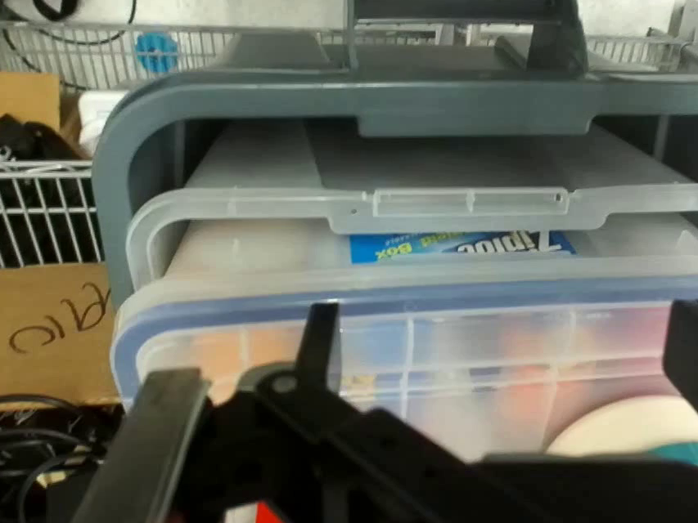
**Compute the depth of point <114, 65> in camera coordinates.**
127.7 cm

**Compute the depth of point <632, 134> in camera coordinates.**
46.6 cm

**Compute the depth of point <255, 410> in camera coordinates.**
11.2 cm

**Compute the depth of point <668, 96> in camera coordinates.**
31.5 cm

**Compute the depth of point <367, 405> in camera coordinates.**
33.8 cm

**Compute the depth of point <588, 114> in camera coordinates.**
31.7 cm

